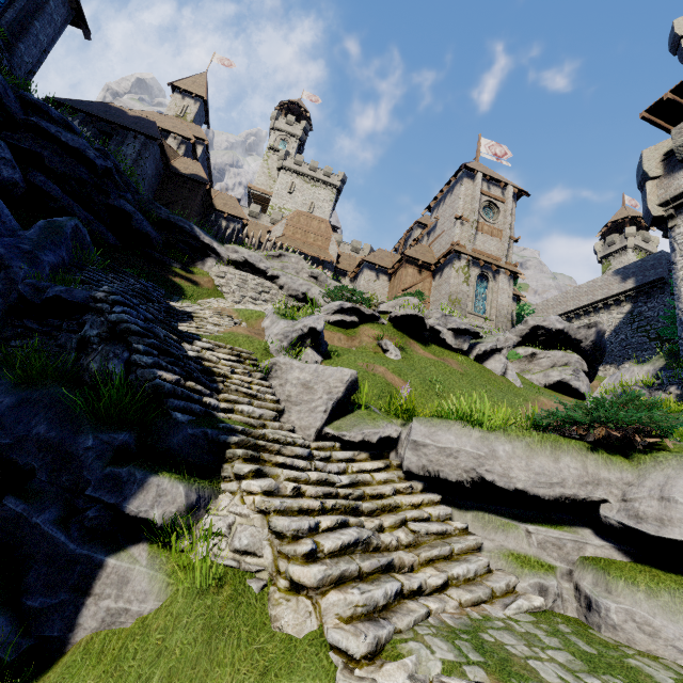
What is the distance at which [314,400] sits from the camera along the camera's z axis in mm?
7676

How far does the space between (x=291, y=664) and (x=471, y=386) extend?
485 inches

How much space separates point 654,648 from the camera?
420 centimetres

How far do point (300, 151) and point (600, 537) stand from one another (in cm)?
7216

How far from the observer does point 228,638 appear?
3.29 meters

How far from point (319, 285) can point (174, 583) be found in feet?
66.3

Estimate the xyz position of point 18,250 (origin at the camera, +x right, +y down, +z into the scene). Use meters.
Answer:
(-8.17, -2.31, 8.64)

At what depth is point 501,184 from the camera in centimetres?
3203

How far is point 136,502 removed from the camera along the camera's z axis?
3889 millimetres

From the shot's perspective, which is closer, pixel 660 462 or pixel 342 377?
pixel 660 462

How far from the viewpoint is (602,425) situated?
5.90 m

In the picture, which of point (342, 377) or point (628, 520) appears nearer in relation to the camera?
point (628, 520)

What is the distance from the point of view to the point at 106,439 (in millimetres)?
4344

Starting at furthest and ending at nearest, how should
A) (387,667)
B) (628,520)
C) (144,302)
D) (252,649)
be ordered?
1. (144,302)
2. (628,520)
3. (252,649)
4. (387,667)

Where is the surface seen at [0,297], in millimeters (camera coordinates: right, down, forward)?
(-7753, -1007, 7766)

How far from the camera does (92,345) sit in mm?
6430

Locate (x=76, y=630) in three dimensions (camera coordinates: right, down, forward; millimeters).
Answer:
(-2792, 3039, 3596)

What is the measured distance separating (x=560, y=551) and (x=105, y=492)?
672cm

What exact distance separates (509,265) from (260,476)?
103 ft

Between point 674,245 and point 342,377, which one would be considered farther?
point 674,245

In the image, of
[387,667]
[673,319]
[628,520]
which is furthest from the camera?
[673,319]

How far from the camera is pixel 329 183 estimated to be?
57844 millimetres

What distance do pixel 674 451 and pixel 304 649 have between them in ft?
20.2
